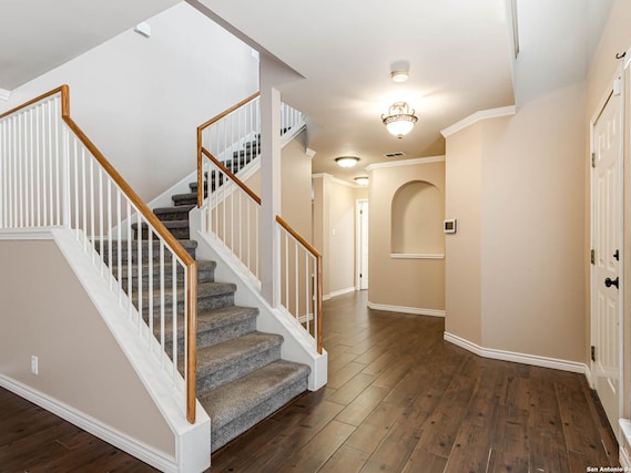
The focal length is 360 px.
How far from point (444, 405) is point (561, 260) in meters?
1.83

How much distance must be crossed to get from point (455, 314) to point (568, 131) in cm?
219

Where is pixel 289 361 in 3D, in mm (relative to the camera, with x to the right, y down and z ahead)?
(-209, 1044, 2987)

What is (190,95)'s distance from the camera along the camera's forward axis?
504cm

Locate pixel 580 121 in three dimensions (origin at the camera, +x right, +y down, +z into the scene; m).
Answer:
(2.42, -1.05, 3.18)

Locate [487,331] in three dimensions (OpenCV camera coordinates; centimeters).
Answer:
(178, 99, 364)

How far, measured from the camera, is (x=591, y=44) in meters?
2.90

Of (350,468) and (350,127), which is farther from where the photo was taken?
(350,127)

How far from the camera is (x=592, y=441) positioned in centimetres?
211

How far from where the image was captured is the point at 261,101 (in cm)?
312

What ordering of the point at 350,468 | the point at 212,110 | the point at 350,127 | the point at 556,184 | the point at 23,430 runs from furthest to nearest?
the point at 212,110 → the point at 350,127 → the point at 556,184 → the point at 23,430 → the point at 350,468

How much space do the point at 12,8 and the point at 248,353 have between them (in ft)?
8.33

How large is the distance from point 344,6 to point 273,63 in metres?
1.20

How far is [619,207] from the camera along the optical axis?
2.02 m

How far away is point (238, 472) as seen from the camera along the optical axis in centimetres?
192

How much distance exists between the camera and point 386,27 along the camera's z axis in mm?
2141

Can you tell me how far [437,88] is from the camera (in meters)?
3.02

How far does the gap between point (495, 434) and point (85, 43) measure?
3.70 m

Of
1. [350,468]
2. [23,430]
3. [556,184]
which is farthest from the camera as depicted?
[556,184]

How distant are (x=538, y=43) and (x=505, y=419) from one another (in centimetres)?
318

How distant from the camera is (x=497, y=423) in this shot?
235 cm

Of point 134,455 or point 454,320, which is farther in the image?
point 454,320

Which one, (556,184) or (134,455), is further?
(556,184)
